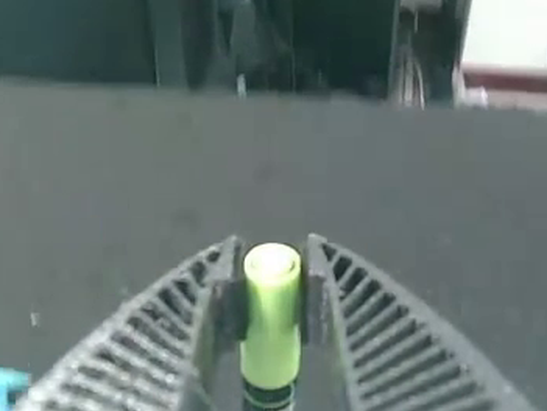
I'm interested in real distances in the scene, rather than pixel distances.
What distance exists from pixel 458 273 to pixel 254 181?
12.1 cm

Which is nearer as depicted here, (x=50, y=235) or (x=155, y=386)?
(x=155, y=386)

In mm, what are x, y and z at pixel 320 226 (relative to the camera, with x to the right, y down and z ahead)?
(24, 11, 360)

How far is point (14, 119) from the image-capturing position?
0.444 metres

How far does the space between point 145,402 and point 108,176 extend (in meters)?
0.320

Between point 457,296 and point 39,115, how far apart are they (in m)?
0.277

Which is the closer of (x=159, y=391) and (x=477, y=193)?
(x=159, y=391)

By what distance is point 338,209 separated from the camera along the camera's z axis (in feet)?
1.210

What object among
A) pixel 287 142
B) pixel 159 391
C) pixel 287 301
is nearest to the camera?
pixel 159 391

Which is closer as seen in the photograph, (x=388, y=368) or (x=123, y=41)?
(x=388, y=368)

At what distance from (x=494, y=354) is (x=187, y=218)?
0.165m

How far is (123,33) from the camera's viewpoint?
71.8 centimetres

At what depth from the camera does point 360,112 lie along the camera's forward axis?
1.405 feet

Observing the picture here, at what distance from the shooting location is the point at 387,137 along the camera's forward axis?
0.409 m

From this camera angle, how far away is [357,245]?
1.149 feet

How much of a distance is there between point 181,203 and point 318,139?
0.090 m

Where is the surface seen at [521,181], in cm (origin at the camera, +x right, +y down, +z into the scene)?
(13.4, -1.3, 37.4)

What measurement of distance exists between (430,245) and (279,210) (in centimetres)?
8.0

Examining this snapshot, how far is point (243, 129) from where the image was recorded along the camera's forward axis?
422 millimetres

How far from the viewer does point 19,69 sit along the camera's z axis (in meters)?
0.742

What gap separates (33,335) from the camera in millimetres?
325

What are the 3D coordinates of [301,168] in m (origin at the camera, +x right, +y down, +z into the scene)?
(0.016, -0.020, 0.393)

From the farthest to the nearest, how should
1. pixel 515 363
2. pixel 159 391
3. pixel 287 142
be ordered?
pixel 287 142
pixel 515 363
pixel 159 391
